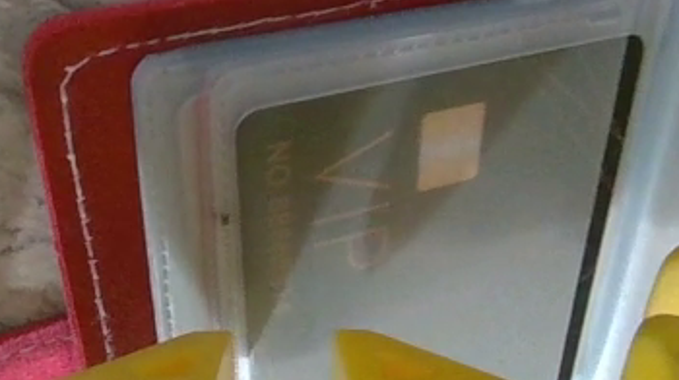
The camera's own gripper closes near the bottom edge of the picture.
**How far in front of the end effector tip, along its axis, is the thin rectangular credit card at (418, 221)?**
1.2 centimeters.

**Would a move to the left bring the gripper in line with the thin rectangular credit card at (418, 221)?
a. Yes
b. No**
b. No

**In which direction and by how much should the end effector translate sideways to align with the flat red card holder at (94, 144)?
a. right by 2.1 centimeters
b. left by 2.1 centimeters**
b. left by 2.1 centimeters

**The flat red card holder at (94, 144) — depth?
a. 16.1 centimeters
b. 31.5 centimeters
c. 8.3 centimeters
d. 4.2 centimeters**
c. 8.3 centimeters

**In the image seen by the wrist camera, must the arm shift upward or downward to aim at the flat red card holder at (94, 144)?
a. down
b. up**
b. up

